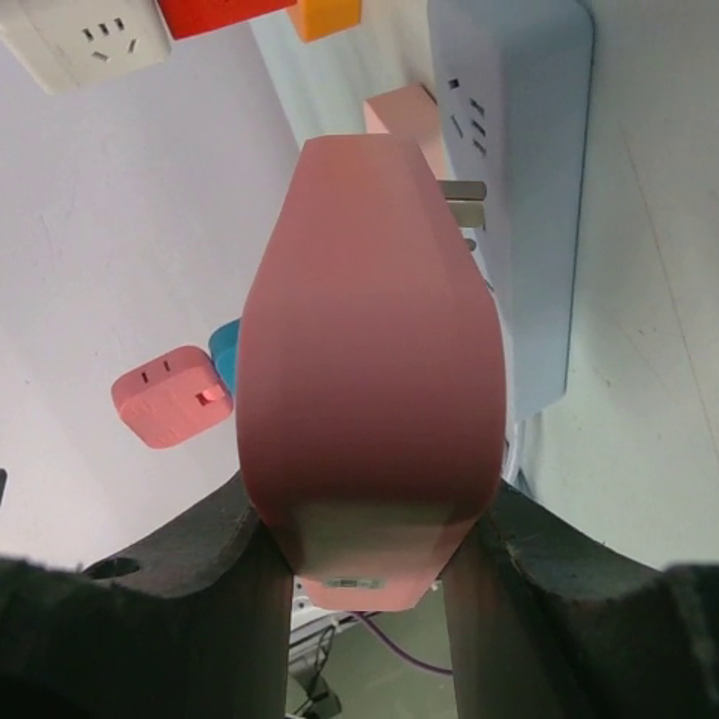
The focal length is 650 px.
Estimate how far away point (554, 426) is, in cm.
31.2
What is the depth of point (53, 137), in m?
0.795
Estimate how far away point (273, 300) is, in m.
0.085
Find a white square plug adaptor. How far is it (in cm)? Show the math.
Pixel: (83, 41)
Edges: (9, 47), (171, 47)
Apparent span = 171 - 9 = 162 px
True span ~ 6.0 cm
Distance from the camera = focal length * true span / apparent span = 650 * 6.0 / 162 = 24.1 cm
